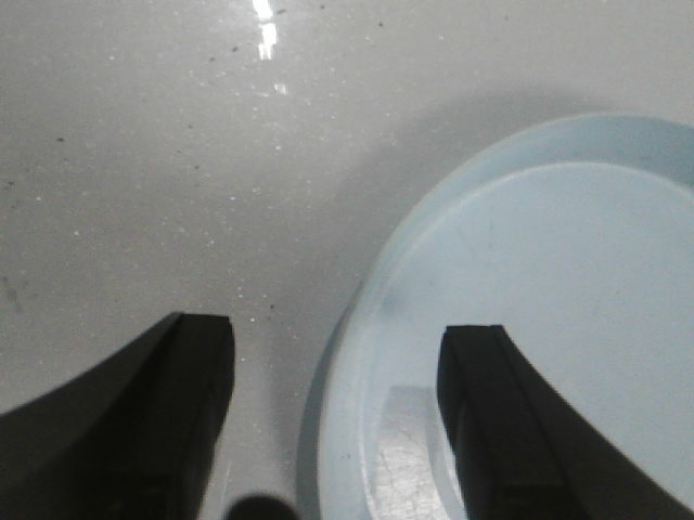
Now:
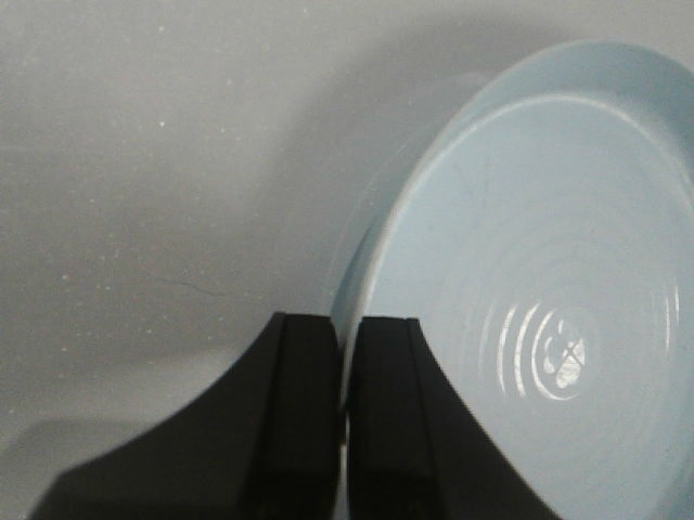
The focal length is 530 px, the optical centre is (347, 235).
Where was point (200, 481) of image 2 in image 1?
on the gripper
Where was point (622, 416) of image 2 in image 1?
out of view
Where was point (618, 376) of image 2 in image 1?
out of view
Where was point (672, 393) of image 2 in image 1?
out of view
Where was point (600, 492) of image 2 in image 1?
out of view
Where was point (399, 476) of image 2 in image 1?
on the gripper
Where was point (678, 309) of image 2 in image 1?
out of view
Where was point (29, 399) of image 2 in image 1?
out of view
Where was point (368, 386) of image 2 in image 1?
on the gripper
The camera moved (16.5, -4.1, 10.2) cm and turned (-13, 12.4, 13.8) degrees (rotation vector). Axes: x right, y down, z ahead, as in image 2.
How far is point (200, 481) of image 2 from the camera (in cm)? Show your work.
Same point in image 1: it moves with the camera, so can't triangulate
Depth ≈ 6.3 cm
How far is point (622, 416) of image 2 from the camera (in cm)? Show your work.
Same point in image 1: out of view, so can't triangulate
Depth ≈ 17.9 cm
